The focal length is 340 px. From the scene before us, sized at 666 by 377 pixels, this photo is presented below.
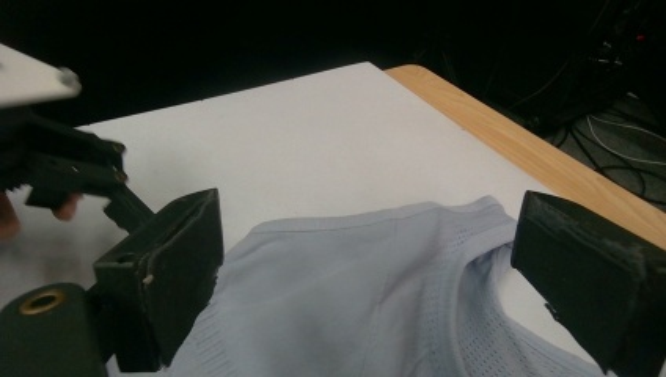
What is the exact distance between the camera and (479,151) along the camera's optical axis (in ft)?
1.197

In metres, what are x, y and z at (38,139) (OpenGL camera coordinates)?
(-0.164, 0.027, -0.189)

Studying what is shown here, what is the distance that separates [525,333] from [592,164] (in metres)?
1.447

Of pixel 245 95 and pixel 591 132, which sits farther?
pixel 591 132

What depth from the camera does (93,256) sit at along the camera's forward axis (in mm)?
257

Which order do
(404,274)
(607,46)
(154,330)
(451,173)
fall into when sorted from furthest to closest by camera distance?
(607,46)
(451,173)
(404,274)
(154,330)

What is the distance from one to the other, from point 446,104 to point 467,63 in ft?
3.472

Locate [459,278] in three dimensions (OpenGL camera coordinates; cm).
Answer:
(7.9, -5.6, -21.1)

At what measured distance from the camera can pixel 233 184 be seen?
0.319 meters

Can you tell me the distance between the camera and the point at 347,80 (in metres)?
0.473

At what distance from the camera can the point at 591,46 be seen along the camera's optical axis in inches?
44.29

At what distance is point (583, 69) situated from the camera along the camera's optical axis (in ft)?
4.043

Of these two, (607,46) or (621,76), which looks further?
(621,76)

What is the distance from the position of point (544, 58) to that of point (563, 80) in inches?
4.21

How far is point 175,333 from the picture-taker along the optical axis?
0.067m

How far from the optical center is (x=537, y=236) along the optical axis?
0.080 metres

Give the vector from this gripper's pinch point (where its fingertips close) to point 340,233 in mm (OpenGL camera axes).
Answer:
(-4, -23, -110)

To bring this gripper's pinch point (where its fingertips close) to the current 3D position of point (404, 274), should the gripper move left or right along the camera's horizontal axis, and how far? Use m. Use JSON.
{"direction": "right", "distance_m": 0.034}

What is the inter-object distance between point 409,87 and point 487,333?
0.380 m

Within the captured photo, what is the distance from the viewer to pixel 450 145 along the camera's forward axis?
0.371 meters

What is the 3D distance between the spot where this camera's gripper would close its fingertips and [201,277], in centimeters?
5.4

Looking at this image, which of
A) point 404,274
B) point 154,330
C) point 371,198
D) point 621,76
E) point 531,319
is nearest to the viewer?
point 154,330

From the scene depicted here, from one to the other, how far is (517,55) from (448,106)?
101.7 cm

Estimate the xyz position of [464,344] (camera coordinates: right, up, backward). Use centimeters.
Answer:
(7.6, -9.1, -19.7)

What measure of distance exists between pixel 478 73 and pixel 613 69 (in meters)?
0.600

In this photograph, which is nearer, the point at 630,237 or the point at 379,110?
the point at 630,237

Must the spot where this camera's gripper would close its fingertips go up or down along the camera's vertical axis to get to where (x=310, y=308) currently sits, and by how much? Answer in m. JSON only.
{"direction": "down", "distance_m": 0.061}
